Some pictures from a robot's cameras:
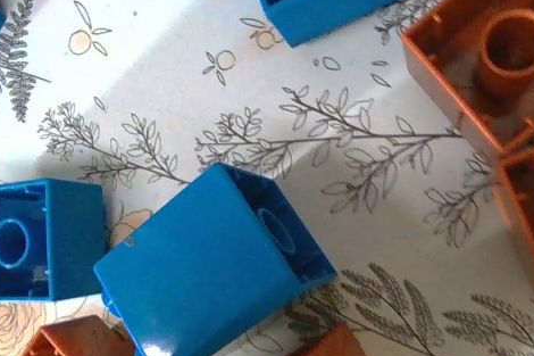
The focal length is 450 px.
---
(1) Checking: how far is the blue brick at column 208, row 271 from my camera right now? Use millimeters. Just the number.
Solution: 90
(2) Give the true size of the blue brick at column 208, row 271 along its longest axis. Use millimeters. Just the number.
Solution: 46
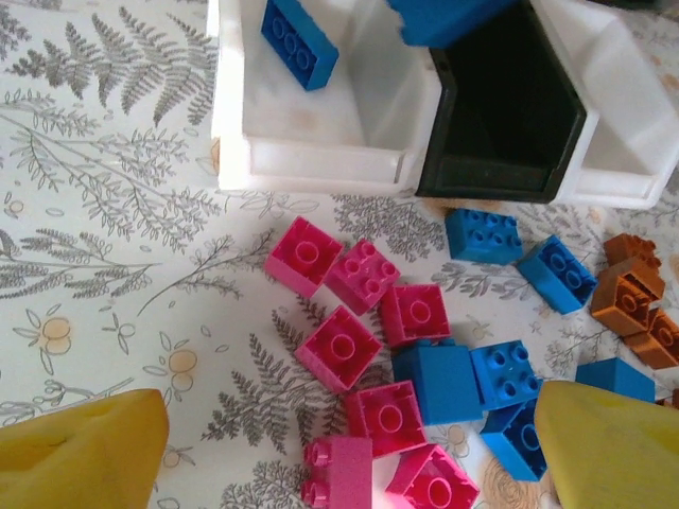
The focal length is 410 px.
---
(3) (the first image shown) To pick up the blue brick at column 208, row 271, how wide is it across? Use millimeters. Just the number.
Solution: 31
